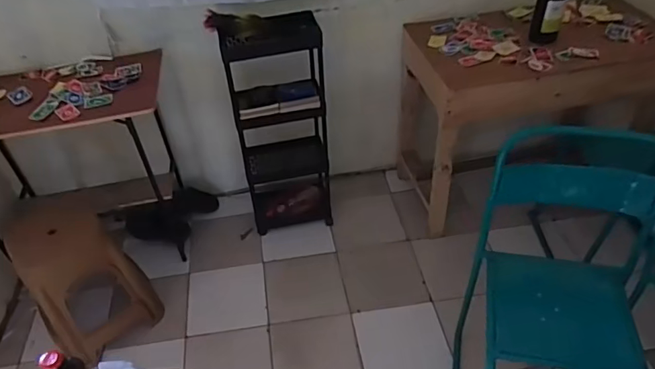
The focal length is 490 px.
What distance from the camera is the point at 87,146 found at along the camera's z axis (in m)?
1.988

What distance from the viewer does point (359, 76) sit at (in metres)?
1.949

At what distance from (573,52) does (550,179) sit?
21.81 inches

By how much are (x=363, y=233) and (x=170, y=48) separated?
101.1cm

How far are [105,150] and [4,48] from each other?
0.537 meters

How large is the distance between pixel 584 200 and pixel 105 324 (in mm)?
1517

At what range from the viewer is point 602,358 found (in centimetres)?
111.1

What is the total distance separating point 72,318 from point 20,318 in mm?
429

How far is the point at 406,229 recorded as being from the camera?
2037 millimetres

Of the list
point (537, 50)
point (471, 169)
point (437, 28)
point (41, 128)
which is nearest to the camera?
point (41, 128)

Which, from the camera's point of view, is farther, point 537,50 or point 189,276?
point 189,276

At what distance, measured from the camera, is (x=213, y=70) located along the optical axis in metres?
1.856

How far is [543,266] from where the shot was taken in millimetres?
1291

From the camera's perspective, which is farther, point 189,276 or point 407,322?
point 189,276

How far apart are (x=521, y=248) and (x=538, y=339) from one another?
0.800 meters

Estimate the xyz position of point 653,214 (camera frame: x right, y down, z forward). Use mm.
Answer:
(774, 76, 1212)

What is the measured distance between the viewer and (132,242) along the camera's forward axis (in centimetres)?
193.1

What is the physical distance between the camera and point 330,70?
1910 mm

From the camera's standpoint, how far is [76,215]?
147.0 cm

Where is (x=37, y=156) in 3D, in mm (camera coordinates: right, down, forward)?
(-1169, -109, 1917)

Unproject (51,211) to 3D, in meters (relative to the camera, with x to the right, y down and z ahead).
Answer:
(-0.835, 0.082, 1.427)

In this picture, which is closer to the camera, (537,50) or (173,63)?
(537,50)

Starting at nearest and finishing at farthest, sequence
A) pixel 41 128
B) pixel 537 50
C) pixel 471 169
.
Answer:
pixel 41 128, pixel 537 50, pixel 471 169
